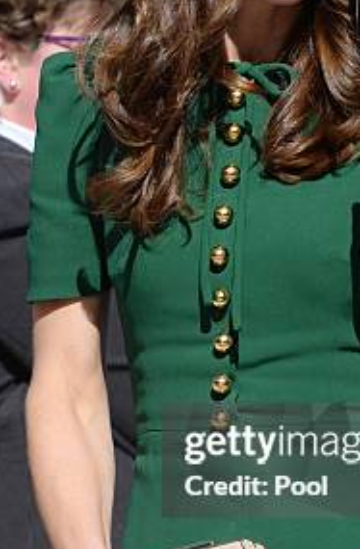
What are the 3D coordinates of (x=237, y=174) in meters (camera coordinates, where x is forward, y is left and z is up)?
(4.47, -0.06, 0.11)

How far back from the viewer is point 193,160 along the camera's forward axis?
4520mm

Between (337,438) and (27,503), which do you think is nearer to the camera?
(337,438)

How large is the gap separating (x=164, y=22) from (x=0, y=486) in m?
1.36

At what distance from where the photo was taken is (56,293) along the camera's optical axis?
4589 millimetres

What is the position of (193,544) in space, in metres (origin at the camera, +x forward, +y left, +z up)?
(4.32, -0.01, -0.27)

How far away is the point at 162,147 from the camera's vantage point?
4.50 meters

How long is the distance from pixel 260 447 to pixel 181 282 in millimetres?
191

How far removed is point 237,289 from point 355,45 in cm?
39

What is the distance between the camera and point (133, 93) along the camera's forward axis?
14.9 ft

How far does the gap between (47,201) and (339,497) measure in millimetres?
498

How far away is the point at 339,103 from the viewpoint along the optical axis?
177 inches

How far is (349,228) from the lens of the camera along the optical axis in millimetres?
4369

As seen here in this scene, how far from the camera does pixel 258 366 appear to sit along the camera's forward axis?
438 cm

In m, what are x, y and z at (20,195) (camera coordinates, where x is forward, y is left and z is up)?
(5.88, 0.22, 0.11)

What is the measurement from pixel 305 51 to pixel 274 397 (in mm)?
453

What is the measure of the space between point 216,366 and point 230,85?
0.35m

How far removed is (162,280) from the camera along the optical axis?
443 centimetres

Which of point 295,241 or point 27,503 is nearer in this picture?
point 295,241

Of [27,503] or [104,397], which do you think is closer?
[104,397]

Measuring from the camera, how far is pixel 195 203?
4461 mm
